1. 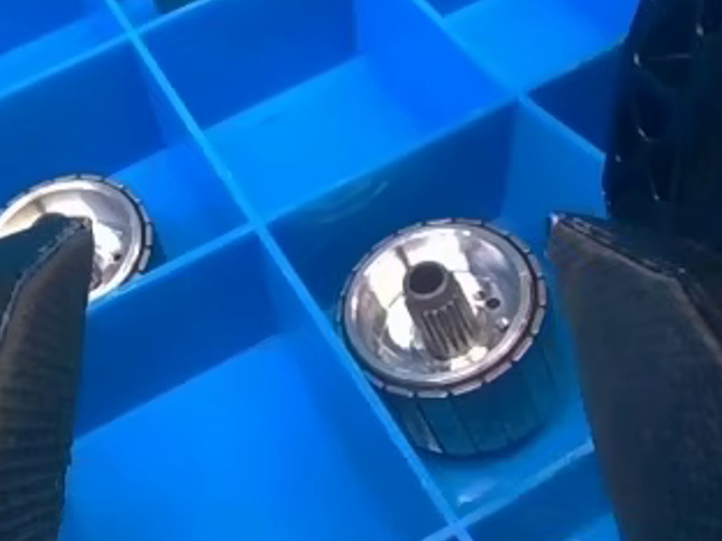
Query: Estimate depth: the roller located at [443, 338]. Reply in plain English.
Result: I'd estimate 14.8 centimeters.
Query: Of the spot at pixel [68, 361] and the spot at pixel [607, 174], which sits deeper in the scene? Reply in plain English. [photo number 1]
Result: The more distant is the spot at pixel [607, 174].
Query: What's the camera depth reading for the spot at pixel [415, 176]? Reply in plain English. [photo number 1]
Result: I'd estimate 16.6 centimeters.
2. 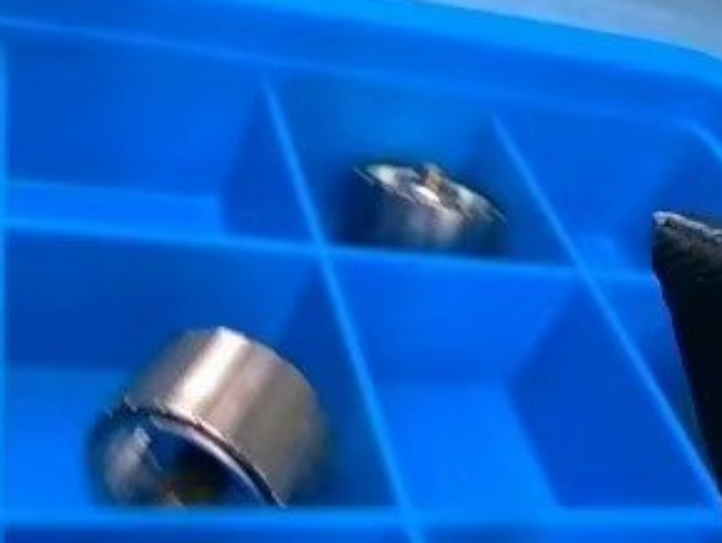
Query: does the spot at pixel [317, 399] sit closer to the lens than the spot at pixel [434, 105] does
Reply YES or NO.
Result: YES.
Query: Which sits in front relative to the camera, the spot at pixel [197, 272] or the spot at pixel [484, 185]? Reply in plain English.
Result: The spot at pixel [197, 272] is nearer.
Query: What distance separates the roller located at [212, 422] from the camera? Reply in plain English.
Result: 13.8 centimeters, roughly.
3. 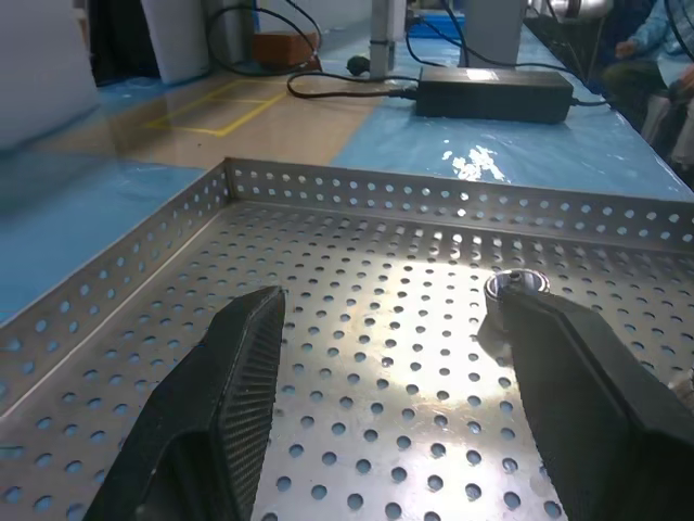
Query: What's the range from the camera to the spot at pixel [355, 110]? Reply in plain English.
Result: It's roughly 60.3 centimeters from the lens.
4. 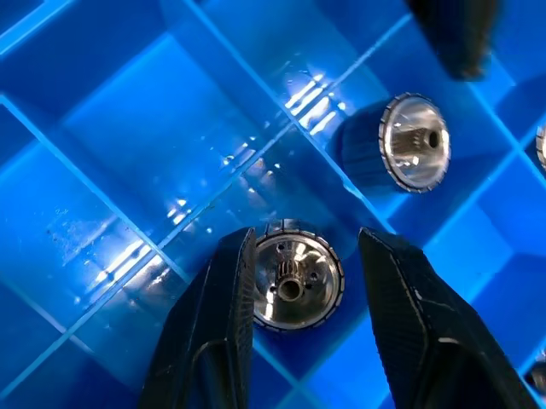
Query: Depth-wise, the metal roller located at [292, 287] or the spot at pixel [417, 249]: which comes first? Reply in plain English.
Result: Looks like the spot at pixel [417, 249].
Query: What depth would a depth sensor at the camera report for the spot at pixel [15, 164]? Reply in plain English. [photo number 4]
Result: Estimated at 11.1 centimeters.
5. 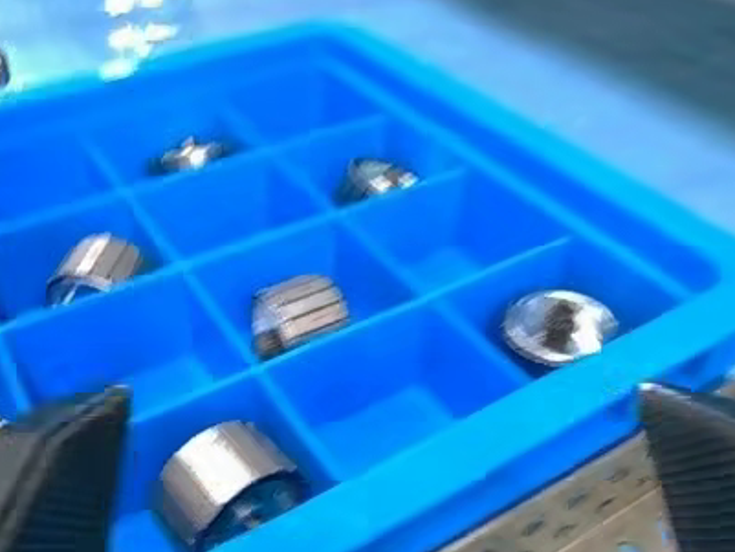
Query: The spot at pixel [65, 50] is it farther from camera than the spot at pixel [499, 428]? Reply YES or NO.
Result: YES.
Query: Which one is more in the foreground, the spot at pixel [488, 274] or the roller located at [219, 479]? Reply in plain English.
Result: The roller located at [219, 479], it seems.
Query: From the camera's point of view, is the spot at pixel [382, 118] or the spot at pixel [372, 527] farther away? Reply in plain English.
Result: I'd go with the spot at pixel [382, 118].
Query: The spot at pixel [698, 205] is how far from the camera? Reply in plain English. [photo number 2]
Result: It's roughly 23.6 centimeters from the lens.
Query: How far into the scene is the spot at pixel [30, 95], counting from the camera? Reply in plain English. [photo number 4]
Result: The depth is 9.0 centimeters.
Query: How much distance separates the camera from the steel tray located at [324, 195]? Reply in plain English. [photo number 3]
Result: Roughly 35.1 centimeters from the viewpoint.
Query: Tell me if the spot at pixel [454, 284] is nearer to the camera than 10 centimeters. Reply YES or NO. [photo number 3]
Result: NO.
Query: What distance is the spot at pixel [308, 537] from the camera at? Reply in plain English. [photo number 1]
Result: It's 15.6 centimeters away.
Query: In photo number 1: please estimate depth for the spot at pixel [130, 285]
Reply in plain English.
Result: Depth: 15.0 centimeters.
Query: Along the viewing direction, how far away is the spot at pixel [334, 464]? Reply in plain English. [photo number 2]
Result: 15.5 centimeters.
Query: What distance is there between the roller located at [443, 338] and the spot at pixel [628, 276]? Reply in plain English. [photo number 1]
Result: Somewhere around 6.0 centimeters.
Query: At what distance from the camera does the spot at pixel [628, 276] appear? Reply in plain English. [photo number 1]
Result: Depth: 9.0 centimeters.
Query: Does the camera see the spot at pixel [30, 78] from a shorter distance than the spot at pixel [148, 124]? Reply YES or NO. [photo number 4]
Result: YES.
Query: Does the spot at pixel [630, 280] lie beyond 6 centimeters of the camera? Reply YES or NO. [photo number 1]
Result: YES.
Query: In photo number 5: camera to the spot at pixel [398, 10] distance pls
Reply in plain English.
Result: I'd say 48.1 centimeters.
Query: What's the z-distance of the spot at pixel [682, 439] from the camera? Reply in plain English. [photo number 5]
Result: Estimated at 9.4 centimeters.
